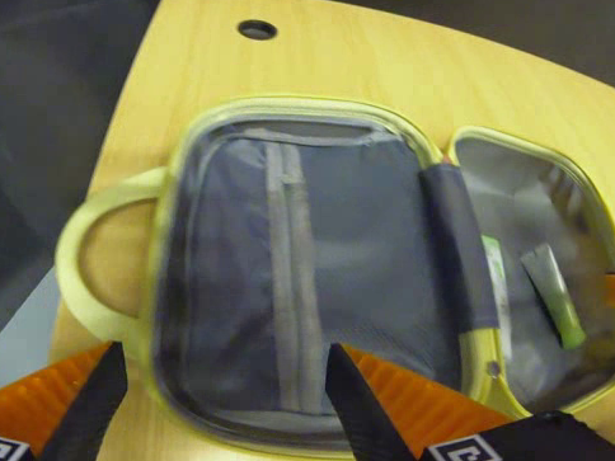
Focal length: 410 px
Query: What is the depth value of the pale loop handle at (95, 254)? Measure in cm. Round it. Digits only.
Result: 28
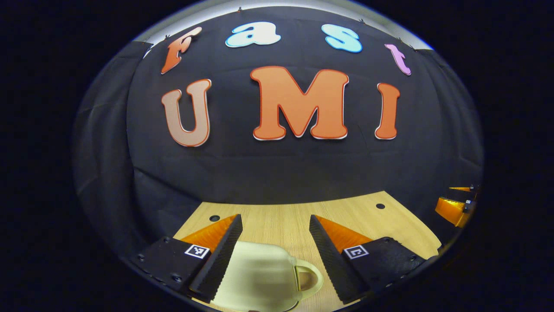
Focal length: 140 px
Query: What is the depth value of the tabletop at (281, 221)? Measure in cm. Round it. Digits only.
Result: 62
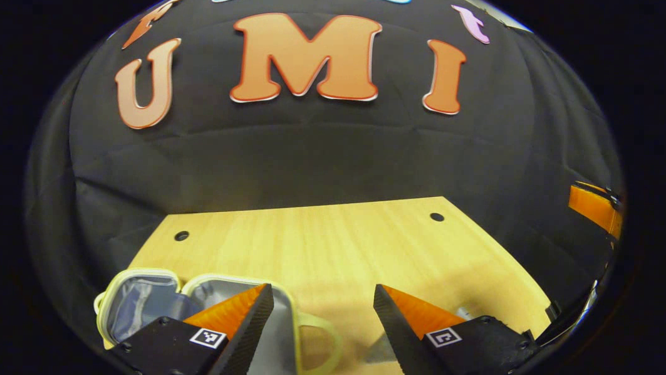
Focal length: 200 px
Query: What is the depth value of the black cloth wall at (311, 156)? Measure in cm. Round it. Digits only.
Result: 57
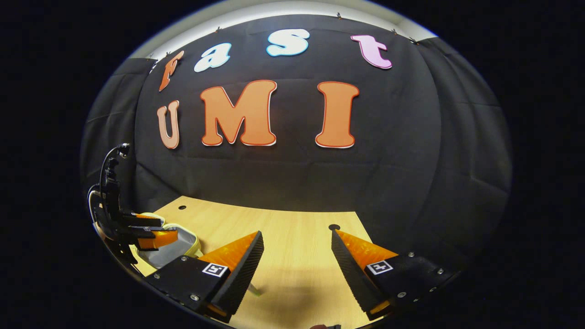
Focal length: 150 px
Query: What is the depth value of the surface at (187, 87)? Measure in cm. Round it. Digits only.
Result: 48
